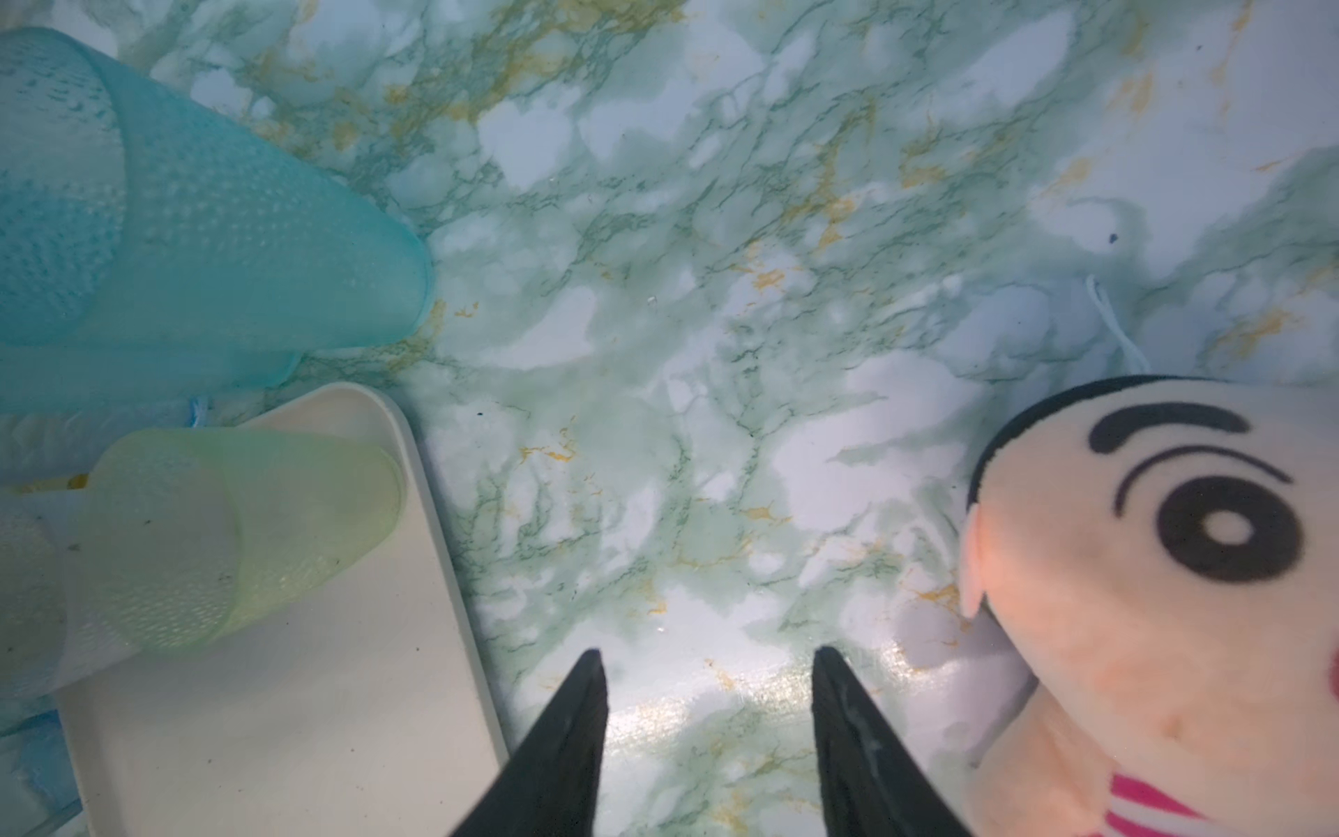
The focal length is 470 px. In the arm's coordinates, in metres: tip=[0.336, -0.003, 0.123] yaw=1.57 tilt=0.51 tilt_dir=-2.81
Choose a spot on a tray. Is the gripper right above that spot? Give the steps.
Tray: pixel (290, 724)
Spot straight below the gripper: (747, 531)
Error right in the picture ≈ -0.247 m
Error up in the picture ≈ -0.106 m
Picture right, in the arm's axes = (cos(yaw), sin(yaw)) = (cos(1.57), sin(1.57)) = (0.001, 1.000)
Picture up, in the arm's axes = (-sin(yaw), cos(yaw)) = (-1.000, 0.001)
Move = error right × picture right + error up × picture up = -0.247 × (0.001, 1.000) + (-0.106) × (-1.000, 0.001) = (0.106, -0.247) m
Target = tip + move = (0.336, -0.003) + (0.106, -0.247) = (0.442, -0.250) m
Length of the move = √(0.106² + (-0.247)²) = 0.269 m
Lined up (within 0.02 m)? 0.269 ≥ 0.02, so no
